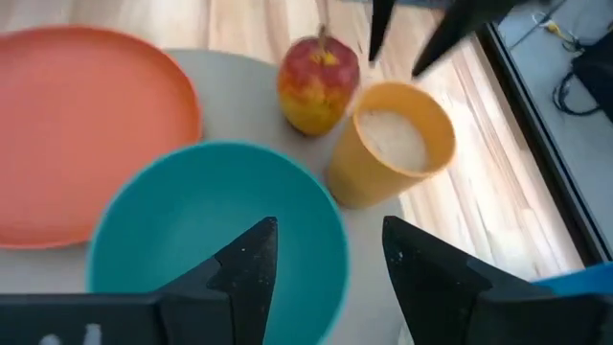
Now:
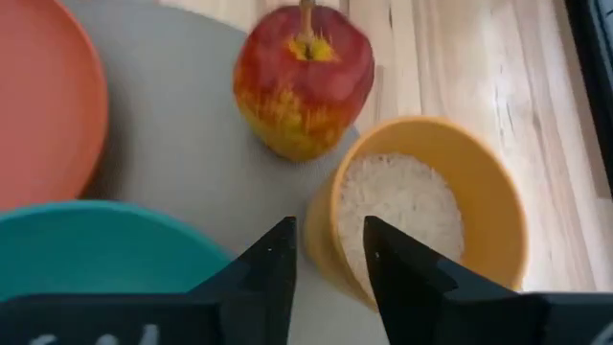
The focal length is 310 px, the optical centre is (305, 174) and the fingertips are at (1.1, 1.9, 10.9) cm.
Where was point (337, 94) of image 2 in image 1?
[343, 79]
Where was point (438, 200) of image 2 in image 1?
[408, 132]
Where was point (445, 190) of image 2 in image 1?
[413, 126]
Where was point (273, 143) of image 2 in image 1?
[302, 122]
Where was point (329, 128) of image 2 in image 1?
[339, 102]
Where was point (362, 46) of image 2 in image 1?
[352, 56]
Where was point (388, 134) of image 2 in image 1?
[375, 94]
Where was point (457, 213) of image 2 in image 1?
[420, 138]
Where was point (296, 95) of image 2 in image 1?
[321, 82]
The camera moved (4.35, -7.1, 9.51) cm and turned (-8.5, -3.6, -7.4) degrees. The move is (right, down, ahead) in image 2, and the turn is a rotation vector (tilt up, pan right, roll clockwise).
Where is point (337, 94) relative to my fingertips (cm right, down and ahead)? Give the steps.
In image 1: (343, 79)
Lens distortion: small
Corrected for the turn = (343, 79) rotated by (8.5, 3.6, 7.4) degrees = (382, 32)
Shift in y = 32 − 94 = -62 px
Pixels from centre = 32 − 174 = -142 px
Depth = (focal length × move down − pixels from centre × move ahead) ÷ shift = (310 × (-7.1) − (-142) × 9.51) ÷ (-62) = (-2201 − (-1350.42)) ÷ (-62) = -850.58 ÷ (-62) = 13.7 cm
Right of the camera = (x − centre x) × depth ÷ focal length = (337 − 305) × 13.7 ÷ 310 = 1.4 cm
Down from the camera = (y − centre y) × depth ÷ focal length = (94 − 174) × 13.7 ÷ 310 = -3.5 cm
From the fingertips = (right, down, depth) − fingertips = (1.4, -3.5, 13.7) − (1.1, 1.9, 10.9) = (0.3, -5.4, 2.8) cm
If I closed now, would that point be between the fingertips? no
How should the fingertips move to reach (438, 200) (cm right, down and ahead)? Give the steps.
In image 1: (408, 132)
Lens distortion: small
Corrected for the turn = (408, 132) rotated by (8.5, 3.6, 7.4) degrees = (441, 98)
Shift in y = 98 − 200 = -102 px
Pixels from centre = 98 − 174 = -76 px
Depth = (focal length × move down − pixels from centre × move ahead) ÷ shift = (310 × (-7.1) − (-76) × 9.51) ÷ (-102) = (-2201 − (-722.76)) ÷ (-102) = -1478.24 ÷ (-102) = 14.5 cm
Right of the camera = (x − centre x) × depth ÷ focal length = (438 − 305) × 14.5 ÷ 310 = 6.2 cm
Down from the camera = (y − centre y) × depth ÷ focal length = (200 − 174) × 14.5 ÷ 310 = 1.2 cm
From the fingertips = (right, down, depth) − fingertips = (6.2, 1.2, 14.5) − (1.1, 1.9, 10.9) = (5.1, -0.7, 3.6) cm
If I closed now, would that point be between the fingertips? no
